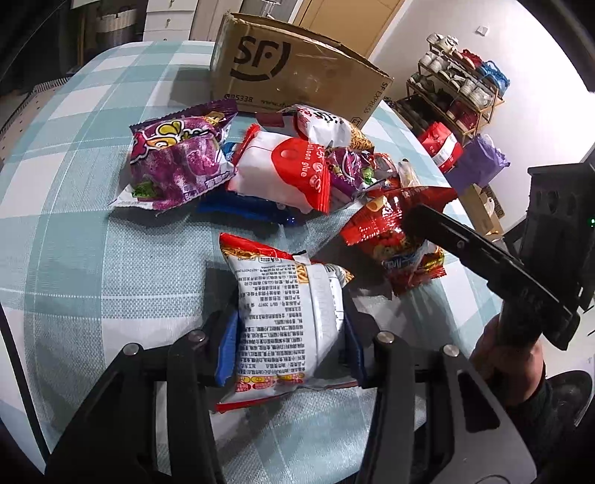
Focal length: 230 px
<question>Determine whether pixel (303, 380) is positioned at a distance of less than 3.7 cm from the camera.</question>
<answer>No</answer>
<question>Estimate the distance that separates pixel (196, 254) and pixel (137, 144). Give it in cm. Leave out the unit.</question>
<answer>8</answer>
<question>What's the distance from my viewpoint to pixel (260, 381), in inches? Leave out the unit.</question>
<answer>3</answer>
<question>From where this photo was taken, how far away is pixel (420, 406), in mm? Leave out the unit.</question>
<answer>126</answer>
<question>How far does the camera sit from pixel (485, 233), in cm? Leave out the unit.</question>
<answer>93</answer>
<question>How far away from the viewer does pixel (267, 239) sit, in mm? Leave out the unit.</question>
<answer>162</answer>
